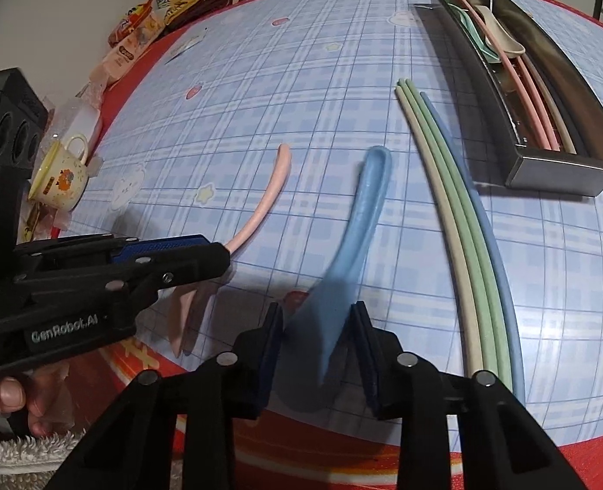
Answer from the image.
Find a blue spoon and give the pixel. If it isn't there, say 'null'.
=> <360, 221>
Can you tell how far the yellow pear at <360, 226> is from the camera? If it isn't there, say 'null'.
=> null
